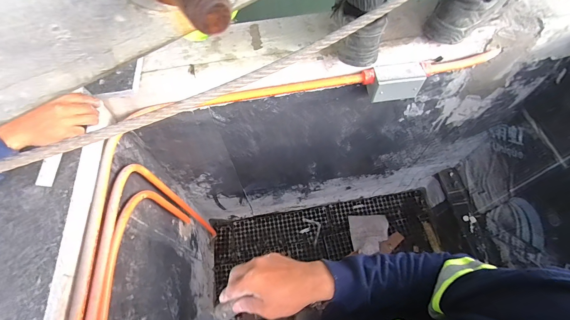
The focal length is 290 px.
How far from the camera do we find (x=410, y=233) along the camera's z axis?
1.48 meters

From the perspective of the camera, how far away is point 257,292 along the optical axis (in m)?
0.39

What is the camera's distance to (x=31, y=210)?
0.48 metres

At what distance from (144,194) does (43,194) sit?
0.29 metres

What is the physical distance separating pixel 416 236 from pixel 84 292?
1412 mm

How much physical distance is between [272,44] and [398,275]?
1.778ft

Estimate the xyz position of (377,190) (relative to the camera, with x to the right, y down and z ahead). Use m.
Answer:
(0.481, 0.157, 1.508)

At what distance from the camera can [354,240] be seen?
1.48 metres

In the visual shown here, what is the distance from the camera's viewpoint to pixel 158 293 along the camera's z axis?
840mm

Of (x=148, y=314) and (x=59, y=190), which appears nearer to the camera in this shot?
(x=59, y=190)

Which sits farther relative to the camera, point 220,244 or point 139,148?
point 220,244

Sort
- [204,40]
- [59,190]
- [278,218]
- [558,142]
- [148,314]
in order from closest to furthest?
[59,190]
[204,40]
[148,314]
[558,142]
[278,218]

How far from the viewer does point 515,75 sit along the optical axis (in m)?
0.84

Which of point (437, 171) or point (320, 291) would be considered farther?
point (437, 171)

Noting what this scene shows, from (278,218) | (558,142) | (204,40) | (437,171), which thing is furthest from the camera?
(278,218)

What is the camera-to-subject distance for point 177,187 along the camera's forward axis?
114.0 cm

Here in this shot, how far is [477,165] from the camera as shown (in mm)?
1253

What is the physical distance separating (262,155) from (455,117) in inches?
26.37

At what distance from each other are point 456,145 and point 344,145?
508 mm

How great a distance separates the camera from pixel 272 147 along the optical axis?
96.9cm

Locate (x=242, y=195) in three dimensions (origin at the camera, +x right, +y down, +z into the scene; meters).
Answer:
(-0.192, 0.162, 1.322)

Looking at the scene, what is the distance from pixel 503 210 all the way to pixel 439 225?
1.164ft

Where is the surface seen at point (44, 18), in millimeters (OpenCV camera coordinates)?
(-95, -56, 114)
